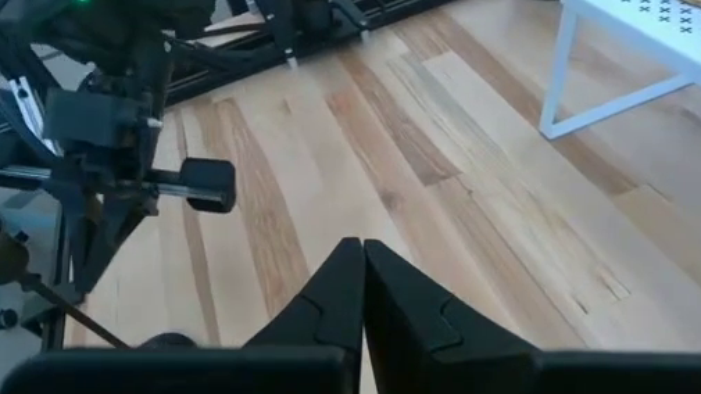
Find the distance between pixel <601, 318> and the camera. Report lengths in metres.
0.342 m

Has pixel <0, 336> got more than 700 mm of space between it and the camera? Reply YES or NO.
YES

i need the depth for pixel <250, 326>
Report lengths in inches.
14.9 in

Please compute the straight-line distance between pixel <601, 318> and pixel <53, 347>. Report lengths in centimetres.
45.4 cm

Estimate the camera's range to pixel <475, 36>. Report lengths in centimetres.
58.7 cm

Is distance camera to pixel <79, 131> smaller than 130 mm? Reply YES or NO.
NO

